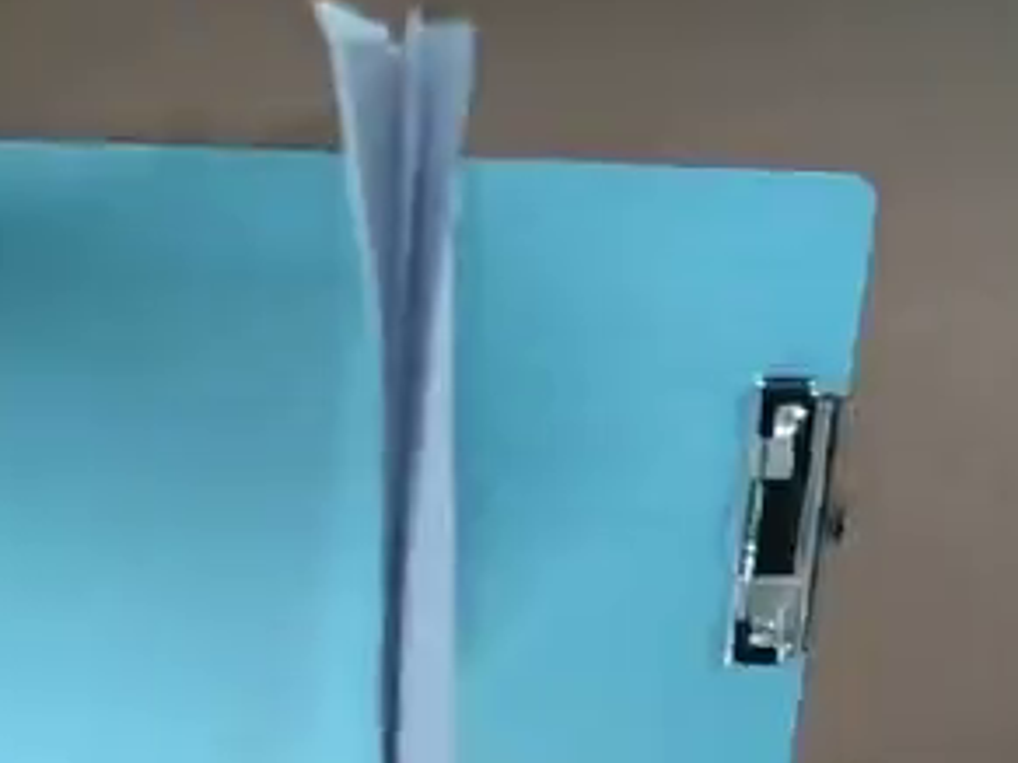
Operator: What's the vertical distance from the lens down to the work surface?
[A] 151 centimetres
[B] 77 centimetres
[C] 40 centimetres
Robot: [C] 40 centimetres
